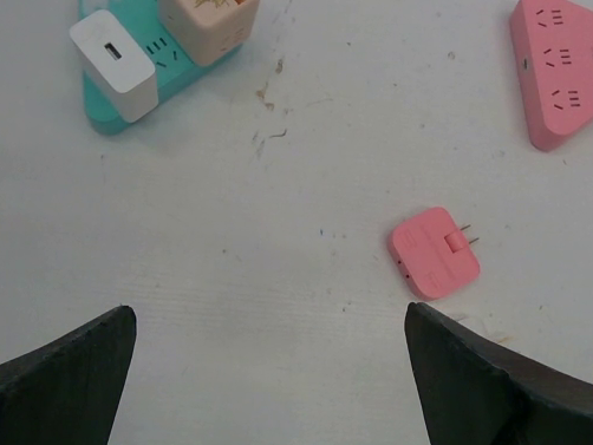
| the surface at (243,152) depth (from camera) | 380 mm. |
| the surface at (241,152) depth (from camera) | 379 mm. |
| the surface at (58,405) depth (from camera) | 96 mm. |
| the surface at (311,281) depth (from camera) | 354 mm. |
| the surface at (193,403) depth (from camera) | 319 mm. |
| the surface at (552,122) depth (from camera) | 385 mm. |
